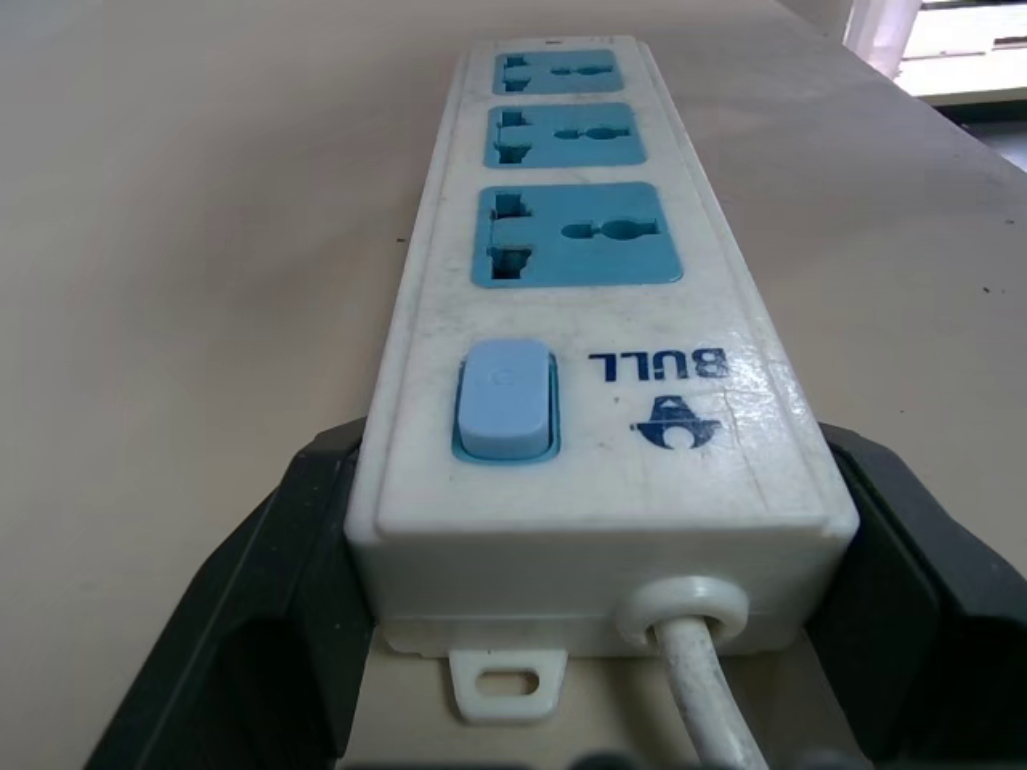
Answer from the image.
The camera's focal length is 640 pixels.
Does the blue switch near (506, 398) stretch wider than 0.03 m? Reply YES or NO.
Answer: NO
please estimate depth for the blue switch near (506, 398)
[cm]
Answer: 7.5
